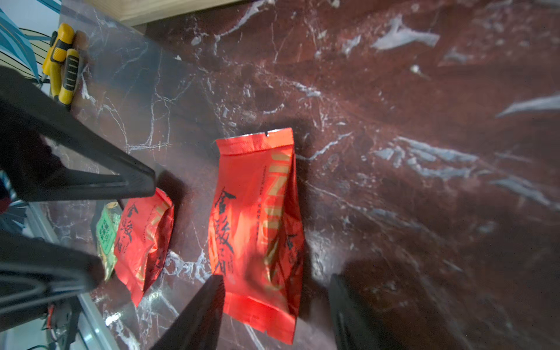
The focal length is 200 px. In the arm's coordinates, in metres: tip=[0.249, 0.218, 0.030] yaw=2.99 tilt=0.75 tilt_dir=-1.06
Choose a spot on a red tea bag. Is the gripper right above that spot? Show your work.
Red tea bag: at (257, 218)
Going straight down, the gripper lands at: (276, 284)
Gap right in the picture ≈ -0.009 m
Gap up in the picture ≈ 0.030 m
Picture right, in the arm's axes = (cos(yaw), sin(yaw)) = (cos(2.99), sin(2.99)) = (-0.989, 0.151)
Picture up, in the arm's axes = (-sin(yaw), cos(yaw)) = (-0.151, -0.989)
Move = gap right · picture right + gap up · picture up = -0.009 · (-0.989, 0.151) + 0.030 · (-0.151, -0.989) = (0.004, -0.031) m
Goal = tip + move = (0.249, 0.218) + (0.004, -0.031) = (0.253, 0.187) m
Distance to move = √(0.004² + (-0.031)²) = 0.031 m
Lined up (within 0.02 m)? 0.031 ≥ 0.02, so no
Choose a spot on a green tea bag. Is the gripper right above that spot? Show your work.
Green tea bag: at (105, 230)
Going straight down, the gripper lands at: (276, 284)
Gap right in the picture ≈ -0.247 m
Gap up in the picture ≈ 0.000 m
Picture right, in the arm's axes = (cos(yaw), sin(yaw)) = (cos(2.99), sin(2.99)) = (-0.989, 0.151)
Picture up, in the arm's axes = (-sin(yaw), cos(yaw)) = (-0.151, -0.989)
Move = gap right · picture right + gap up · picture up = -0.247 · (-0.989, 0.151) + 0.000 · (-0.151, -0.989) = (0.244, -0.037) m
Goal = tip + move = (0.249, 0.218) + (0.244, -0.037) = (0.493, 0.181) m
Distance to move = √(0.244² + (-0.037)²) = 0.247 m
Lined up (within 0.02 m)? 0.247 ≥ 0.02, so no
